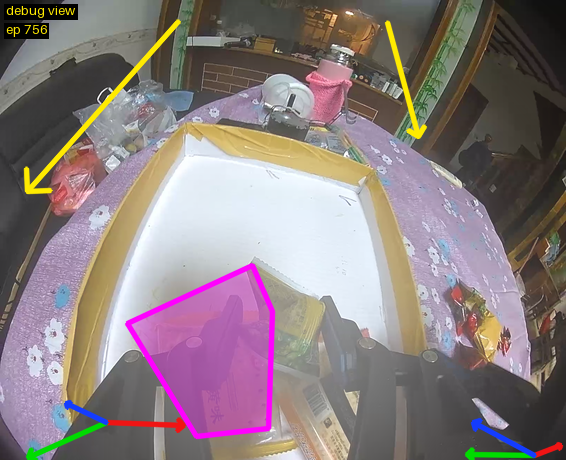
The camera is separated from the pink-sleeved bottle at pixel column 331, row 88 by 32.7 cm.
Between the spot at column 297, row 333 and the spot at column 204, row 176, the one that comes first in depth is the spot at column 297, row 333.
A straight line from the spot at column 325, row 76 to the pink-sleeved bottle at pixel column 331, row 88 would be 2.8 cm long.
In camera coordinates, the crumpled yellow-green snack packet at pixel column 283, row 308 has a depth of 9.6 cm.
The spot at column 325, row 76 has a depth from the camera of 31.9 cm.
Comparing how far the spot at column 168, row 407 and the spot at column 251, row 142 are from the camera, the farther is the spot at column 251, row 142.
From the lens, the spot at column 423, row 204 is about 33.6 cm away.
